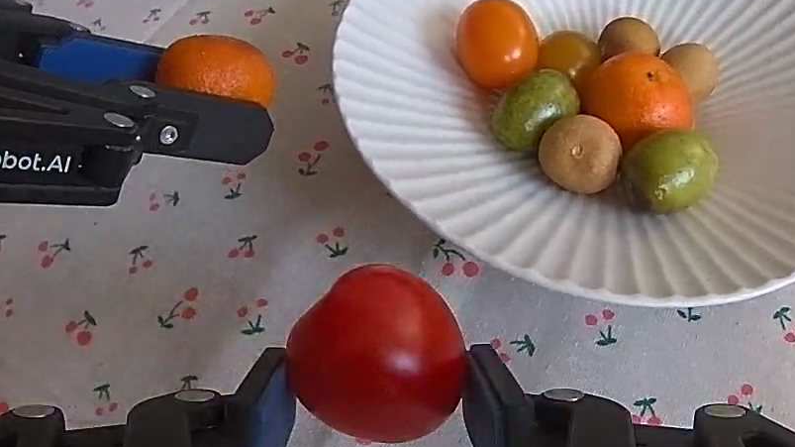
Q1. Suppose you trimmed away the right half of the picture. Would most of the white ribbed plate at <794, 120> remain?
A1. no

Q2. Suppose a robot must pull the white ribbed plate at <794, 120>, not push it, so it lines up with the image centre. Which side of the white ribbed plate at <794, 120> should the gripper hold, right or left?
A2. left

